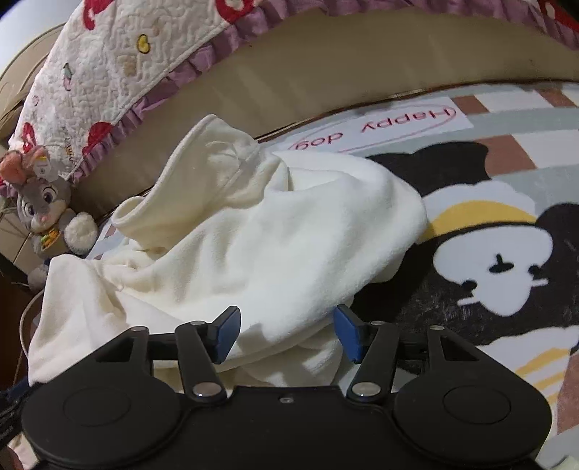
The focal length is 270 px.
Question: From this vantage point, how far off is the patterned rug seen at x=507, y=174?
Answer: 7.9 inches.

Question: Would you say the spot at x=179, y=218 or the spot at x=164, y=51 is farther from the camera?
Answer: The spot at x=164, y=51.

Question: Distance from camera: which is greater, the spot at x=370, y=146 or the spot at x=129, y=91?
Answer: The spot at x=129, y=91.

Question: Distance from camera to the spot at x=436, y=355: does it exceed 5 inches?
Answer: No.

